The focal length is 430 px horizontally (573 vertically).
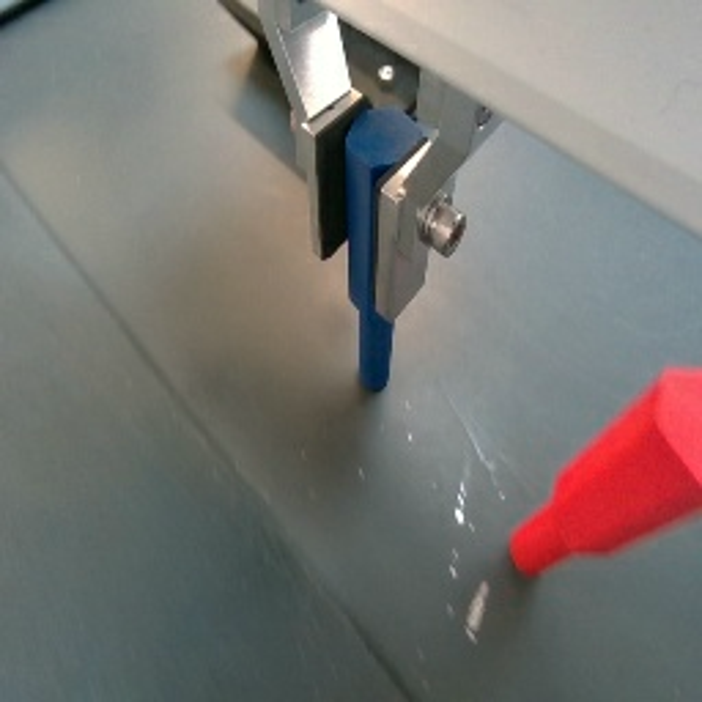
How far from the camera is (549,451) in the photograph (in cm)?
19.4

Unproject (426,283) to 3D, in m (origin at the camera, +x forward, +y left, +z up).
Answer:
(0.229, -0.044, 0.027)

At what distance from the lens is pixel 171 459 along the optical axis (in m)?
0.173

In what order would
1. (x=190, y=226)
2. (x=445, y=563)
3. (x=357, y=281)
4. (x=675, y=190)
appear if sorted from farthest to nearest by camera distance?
(x=190, y=226), (x=445, y=563), (x=357, y=281), (x=675, y=190)

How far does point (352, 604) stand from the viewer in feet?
0.554

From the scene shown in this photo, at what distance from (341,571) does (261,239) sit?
139mm

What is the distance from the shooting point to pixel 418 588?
171 millimetres

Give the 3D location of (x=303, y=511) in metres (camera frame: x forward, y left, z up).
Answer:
(0.182, 0.017, -0.051)

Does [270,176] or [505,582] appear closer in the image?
[505,582]

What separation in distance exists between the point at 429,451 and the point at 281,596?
80 mm

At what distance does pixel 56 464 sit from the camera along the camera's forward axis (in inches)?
6.74

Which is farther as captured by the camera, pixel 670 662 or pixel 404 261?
pixel 670 662

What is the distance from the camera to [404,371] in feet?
0.684

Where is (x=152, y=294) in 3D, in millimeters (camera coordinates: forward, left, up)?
(224, 101, 22)

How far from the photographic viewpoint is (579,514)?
12.3 cm

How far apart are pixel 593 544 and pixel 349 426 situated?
104 millimetres

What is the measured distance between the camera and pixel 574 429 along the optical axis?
198 millimetres

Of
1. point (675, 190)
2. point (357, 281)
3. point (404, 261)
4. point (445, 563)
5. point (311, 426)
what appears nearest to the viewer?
point (675, 190)

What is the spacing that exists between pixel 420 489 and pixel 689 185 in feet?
0.472

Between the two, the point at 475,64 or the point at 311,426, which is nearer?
the point at 475,64

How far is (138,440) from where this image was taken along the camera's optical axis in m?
0.175

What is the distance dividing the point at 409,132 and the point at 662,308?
0.180 metres

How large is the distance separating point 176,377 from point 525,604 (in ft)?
0.560
